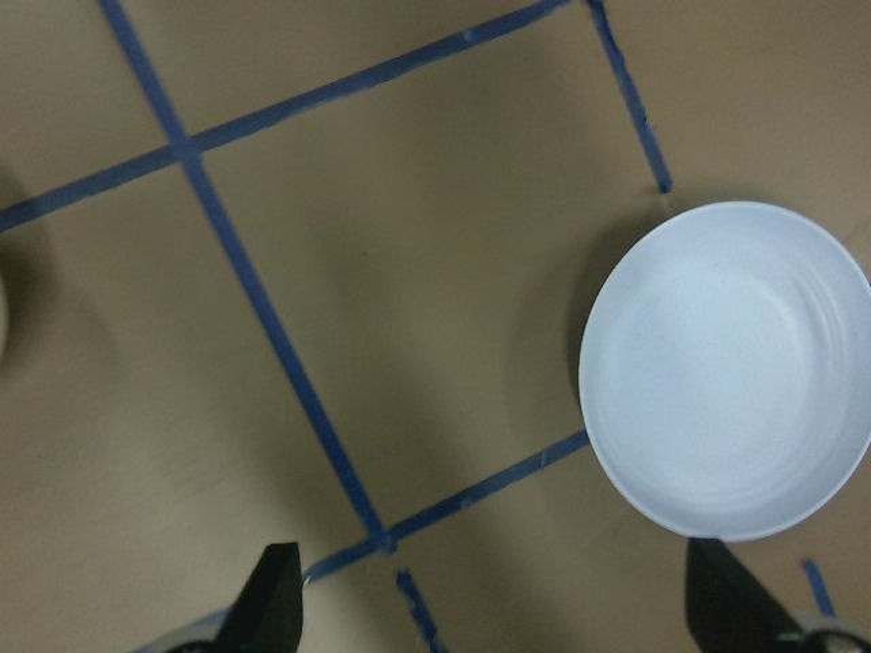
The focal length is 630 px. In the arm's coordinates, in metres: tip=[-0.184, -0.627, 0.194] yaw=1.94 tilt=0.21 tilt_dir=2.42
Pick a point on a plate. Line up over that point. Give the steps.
Plate: at (724, 370)
Spot straight below the gripper: (397, 426)
Gap right in the image ~ 0.205 m
Gap up in the image ~ 0.025 m
Image right, in the arm's axes = (cos(yaw), sin(yaw)) = (cos(1.94), sin(1.94)) = (-0.361, 0.933)
Image up, in the arm's axes = (-sin(yaw), cos(yaw)) = (-0.933, -0.361)
Move = gap right * image right + gap up * image up = 0.205 * (-0.361, 0.933) + 0.025 * (-0.933, -0.361) = (-0.097, 0.182) m
New position = tip + move = (-0.184, -0.627) + (-0.097, 0.182) = (-0.281, -0.445) m
Length of the move = sqrt((-0.097)**2 + 0.182**2) = 0.206 m
Already lined up (within 0.02 m)? 0.206 >= 0.02, so no
